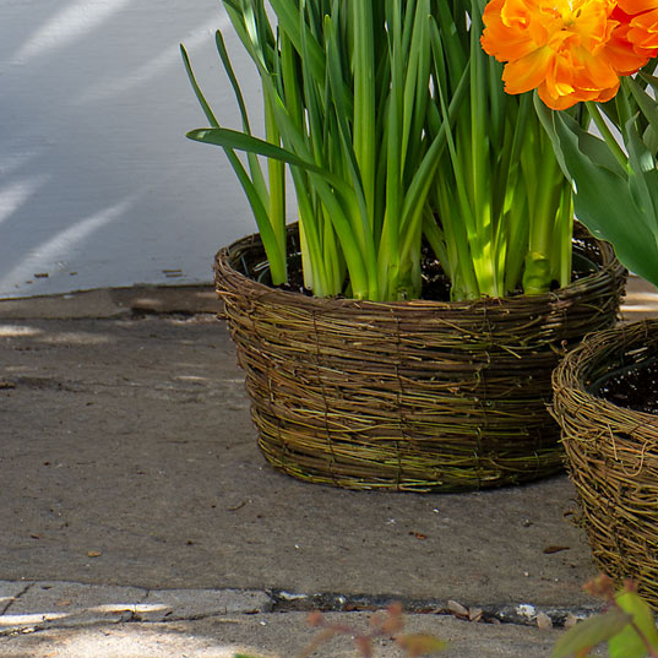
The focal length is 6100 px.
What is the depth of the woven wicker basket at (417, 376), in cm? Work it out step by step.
Edges: (215, 289), (625, 286)
Real size ≈ 36.6 cm
Size in pixels = √((625 − 215)² + (289 − 286)²) = 410 px
Distance from the camera = focal length × real size ÷ size in pixels = 6100 × 36.6 ÷ 410 = 544.5 cm
